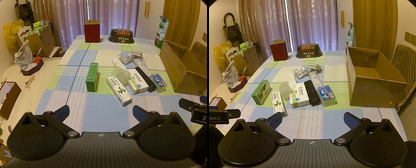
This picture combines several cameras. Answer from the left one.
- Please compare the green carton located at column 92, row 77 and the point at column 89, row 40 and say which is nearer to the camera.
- The green carton located at column 92, row 77.
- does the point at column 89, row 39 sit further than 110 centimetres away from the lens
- No.
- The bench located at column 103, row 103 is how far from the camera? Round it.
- 33 centimetres.
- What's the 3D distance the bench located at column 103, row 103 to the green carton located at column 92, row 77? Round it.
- 10 centimetres.
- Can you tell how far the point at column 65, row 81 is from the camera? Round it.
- 40 centimetres.
